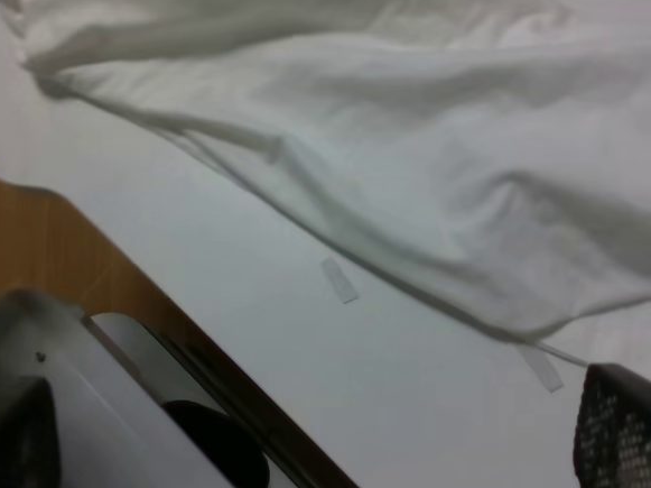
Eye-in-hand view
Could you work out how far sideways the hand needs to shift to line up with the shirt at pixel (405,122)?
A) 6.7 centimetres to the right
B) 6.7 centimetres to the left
A) 6.7 centimetres to the right
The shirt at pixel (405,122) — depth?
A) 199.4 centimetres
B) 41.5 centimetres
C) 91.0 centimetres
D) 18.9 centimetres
B) 41.5 centimetres
